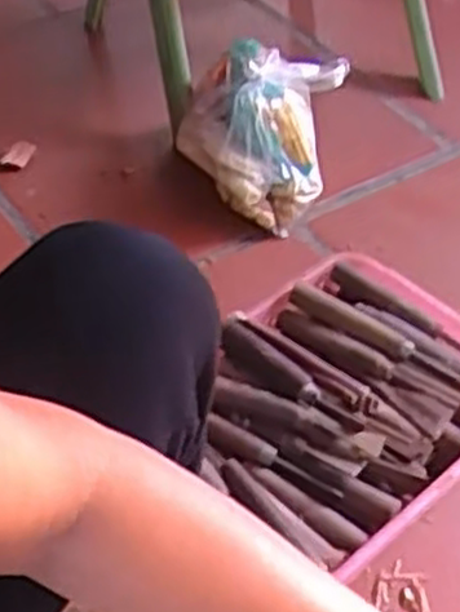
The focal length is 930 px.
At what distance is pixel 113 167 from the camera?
1.105 meters

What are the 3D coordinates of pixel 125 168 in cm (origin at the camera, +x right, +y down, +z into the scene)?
(-12.3, -16.0, 110.3)

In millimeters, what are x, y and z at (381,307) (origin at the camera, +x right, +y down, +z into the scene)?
(139, 3, 871)

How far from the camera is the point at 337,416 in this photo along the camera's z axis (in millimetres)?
764

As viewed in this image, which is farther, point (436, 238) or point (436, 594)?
point (436, 238)

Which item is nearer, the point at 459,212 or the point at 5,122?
the point at 459,212

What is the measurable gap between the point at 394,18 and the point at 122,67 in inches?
16.81

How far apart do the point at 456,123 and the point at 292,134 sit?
0.303m

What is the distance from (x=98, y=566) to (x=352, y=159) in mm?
857

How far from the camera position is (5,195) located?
1075mm

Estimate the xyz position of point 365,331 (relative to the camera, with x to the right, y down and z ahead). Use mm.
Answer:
(120, 23, 843)

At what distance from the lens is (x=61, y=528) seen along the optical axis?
335 millimetres

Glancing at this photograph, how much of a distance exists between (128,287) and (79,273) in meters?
0.026

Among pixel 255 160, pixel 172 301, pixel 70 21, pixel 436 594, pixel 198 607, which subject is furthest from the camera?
pixel 70 21

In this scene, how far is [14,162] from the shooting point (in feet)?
3.513

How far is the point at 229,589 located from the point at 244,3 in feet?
3.828

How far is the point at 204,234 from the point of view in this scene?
105.9 cm

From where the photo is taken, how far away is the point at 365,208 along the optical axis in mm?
1097

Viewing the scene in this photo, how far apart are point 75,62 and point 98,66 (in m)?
0.034

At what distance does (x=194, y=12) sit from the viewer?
52.41 inches

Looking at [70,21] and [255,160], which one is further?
[70,21]

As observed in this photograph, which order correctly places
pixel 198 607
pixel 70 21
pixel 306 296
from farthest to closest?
1. pixel 70 21
2. pixel 306 296
3. pixel 198 607

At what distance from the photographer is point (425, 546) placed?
777 mm
